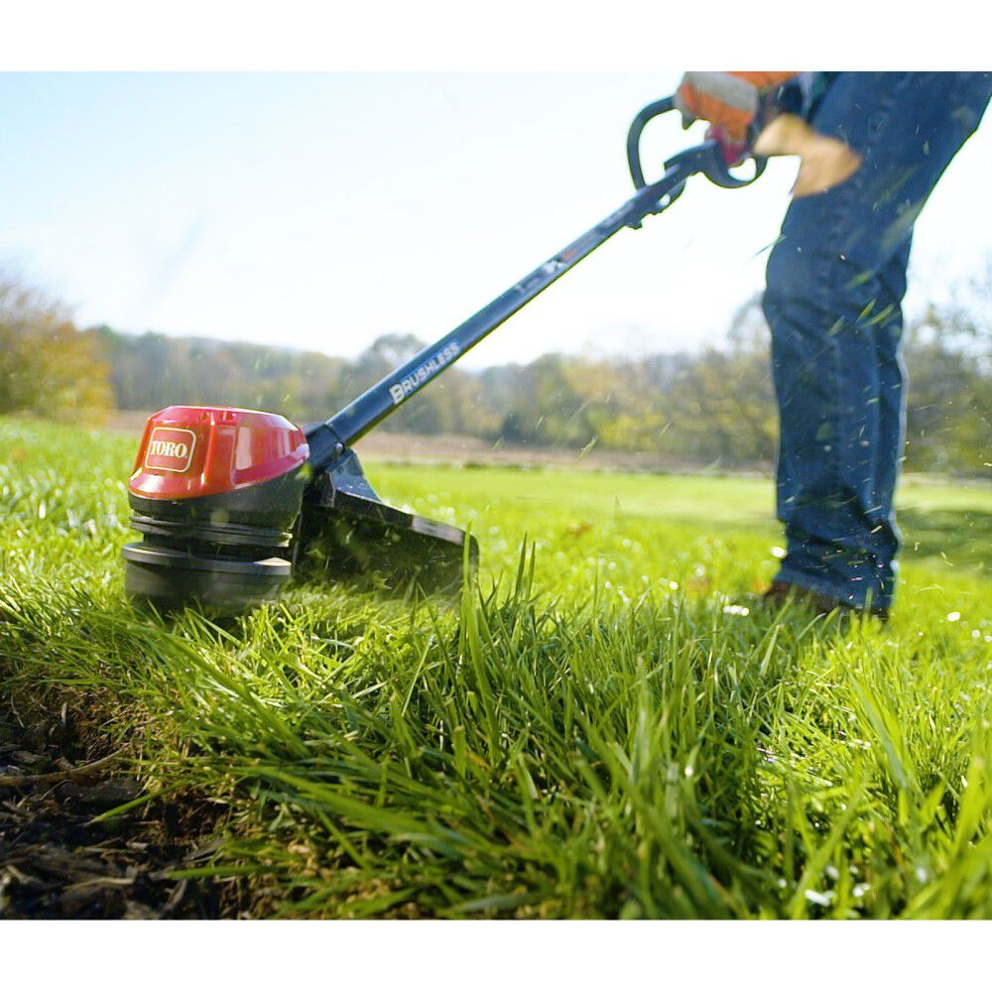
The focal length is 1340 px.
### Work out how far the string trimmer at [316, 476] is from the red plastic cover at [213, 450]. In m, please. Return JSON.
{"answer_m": 0.120}

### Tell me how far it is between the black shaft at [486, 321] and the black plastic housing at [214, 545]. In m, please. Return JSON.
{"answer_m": 0.358}

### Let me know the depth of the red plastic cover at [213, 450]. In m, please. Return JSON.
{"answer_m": 1.123}

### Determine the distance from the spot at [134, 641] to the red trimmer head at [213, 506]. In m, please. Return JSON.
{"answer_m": 0.132}

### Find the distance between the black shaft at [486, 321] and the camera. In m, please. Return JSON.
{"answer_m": 1.314}

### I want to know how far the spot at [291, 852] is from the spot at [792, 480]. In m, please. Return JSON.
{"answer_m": 0.799}

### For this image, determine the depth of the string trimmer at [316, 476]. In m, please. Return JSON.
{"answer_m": 1.215}

